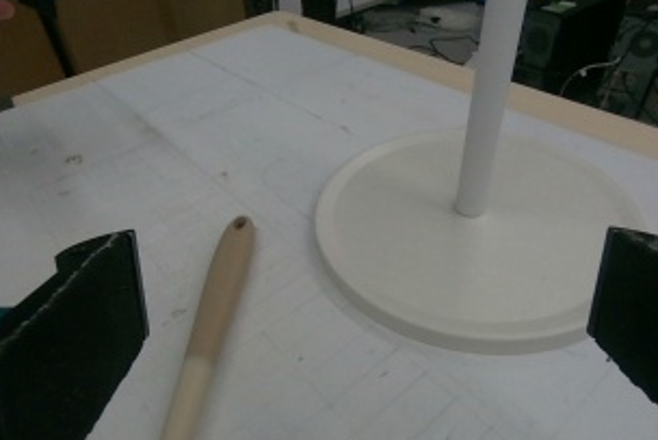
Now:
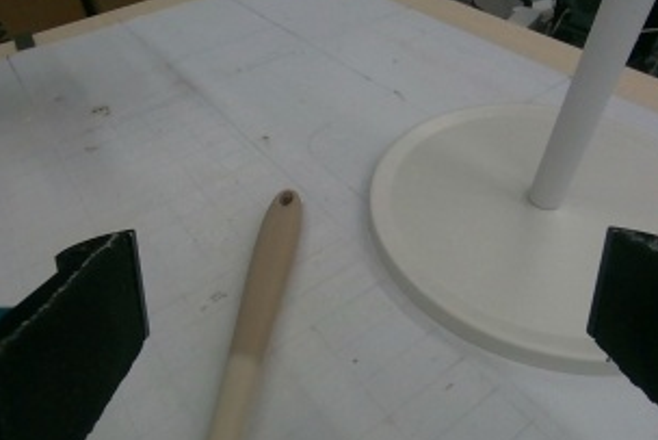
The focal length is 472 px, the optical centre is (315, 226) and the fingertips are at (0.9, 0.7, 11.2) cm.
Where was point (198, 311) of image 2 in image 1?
[159, 326]
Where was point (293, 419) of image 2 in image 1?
[243, 412]
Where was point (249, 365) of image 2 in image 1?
[203, 367]
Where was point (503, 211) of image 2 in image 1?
[433, 221]
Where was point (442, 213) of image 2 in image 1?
[379, 226]
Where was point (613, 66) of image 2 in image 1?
[500, 86]
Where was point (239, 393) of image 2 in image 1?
[193, 392]
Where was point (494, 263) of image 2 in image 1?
[424, 265]
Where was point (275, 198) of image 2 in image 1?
[230, 223]
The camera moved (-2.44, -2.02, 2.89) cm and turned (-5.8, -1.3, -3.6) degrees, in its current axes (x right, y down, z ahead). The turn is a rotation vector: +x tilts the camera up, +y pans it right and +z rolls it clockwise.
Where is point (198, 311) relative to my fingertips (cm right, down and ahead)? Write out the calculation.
Match in image 1: (159, 326)
Lens distortion: small
With the camera's turn undone = (159, 326) rotated by (5.8, 1.3, 3.6) degrees = (169, 267)
Shift in y = 267 - 311 = -44 px
Pixels from centre = 267 - 226 = 41 px
Depth = (focal length * move down - pixels from centre * move ahead) / shift = (472 * (-2.02) - 41 * 2.89) / (-44) = (-953.44 - 118.49) / (-44) = -1071.93 / (-44) = 24.4 cm
Right of the camera = (x - centre x) * depth / focal length = (198 - 315) * 24.4 / 472 = -6.0 cm
Down from the camera = (y - centre y) * depth / focal length = (311 - 226) * 24.4 / 472 = 4.4 cm
From the fingertips = (right, down, depth) - fingertips = (-6.0, 4.4, 24.4) - (0.9, 0.7, 11.2) = (-6.9, 3.7, 13.2) cm
Between the fingers? no
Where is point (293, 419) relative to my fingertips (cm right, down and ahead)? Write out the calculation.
Match in image 1: (243, 412)
Lens distortion: small
With the camera's turn undone = (243, 412) rotated by (5.8, 1.3, 3.6) degrees = (246, 354)
Shift in y = 354 - 419 = -65 px
Pixels from centre = 354 - 226 = 128 px
Depth = (focal length * move down - pixels from centre * move ahead) / shift = (472 * (-2.02) - 128 * 2.89) / (-65) = (-953.44 - 369.92) / (-65) = -1323.36 / (-65) = 20.4 cm
Right of the camera = (x - centre x) * depth / focal length = (293 - 315) * 20.4 / 472 = -1.0 cm
Down from the camera = (y - centre y) * depth / focal length = (419 - 226) * 20.4 / 472 = 8.3 cm
From the fingertips = (right, down, depth) - fingertips = (-1.0, 8.3, 20.4) - (0.9, 0.7, 11.2) = (-1.9, 7.6, 9.2) cm
Between the fingers? no
